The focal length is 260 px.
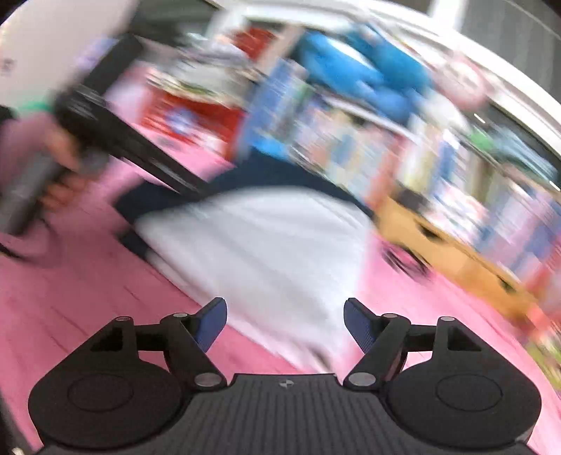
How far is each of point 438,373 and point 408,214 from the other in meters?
0.495

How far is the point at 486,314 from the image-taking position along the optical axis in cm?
36.2

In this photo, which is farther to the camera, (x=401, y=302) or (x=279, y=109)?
(x=279, y=109)

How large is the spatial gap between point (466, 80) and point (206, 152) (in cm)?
65.1

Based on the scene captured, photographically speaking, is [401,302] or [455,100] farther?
[455,100]

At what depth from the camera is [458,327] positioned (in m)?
0.076

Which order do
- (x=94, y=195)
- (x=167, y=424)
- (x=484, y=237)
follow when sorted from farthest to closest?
1. (x=484, y=237)
2. (x=94, y=195)
3. (x=167, y=424)

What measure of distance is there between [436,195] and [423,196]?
33 mm

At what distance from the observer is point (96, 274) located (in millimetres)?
160

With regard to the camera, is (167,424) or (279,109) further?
(279,109)

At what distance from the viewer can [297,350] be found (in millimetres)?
178

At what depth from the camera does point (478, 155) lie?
450mm

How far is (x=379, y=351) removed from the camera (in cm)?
6.9

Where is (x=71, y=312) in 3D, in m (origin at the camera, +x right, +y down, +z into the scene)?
(-0.142, 0.047, 0.124)

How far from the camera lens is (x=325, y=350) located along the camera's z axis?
0.613ft

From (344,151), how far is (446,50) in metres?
0.427

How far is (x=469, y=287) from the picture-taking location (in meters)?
0.457

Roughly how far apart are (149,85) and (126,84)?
0.081 metres

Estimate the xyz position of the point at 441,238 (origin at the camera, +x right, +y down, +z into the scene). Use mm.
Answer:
(318, -5, 469)

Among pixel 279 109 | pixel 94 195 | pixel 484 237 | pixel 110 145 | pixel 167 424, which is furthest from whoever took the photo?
pixel 279 109

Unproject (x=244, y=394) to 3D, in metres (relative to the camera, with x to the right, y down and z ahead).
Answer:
(-0.009, 0.034, 0.051)

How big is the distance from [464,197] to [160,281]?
540mm

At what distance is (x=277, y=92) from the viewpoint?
1.705 ft
